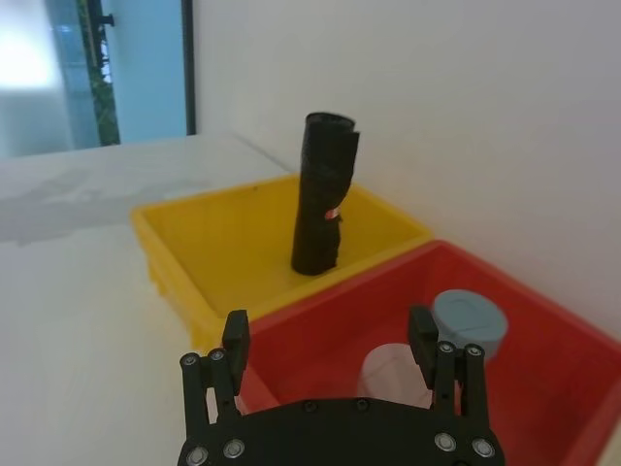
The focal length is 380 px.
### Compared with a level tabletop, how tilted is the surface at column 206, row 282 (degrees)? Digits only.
1

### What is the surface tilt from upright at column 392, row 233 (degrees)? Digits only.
10

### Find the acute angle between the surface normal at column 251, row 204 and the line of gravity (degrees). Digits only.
82

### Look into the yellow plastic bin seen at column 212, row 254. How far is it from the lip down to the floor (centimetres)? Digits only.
6.9

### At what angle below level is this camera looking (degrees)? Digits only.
33

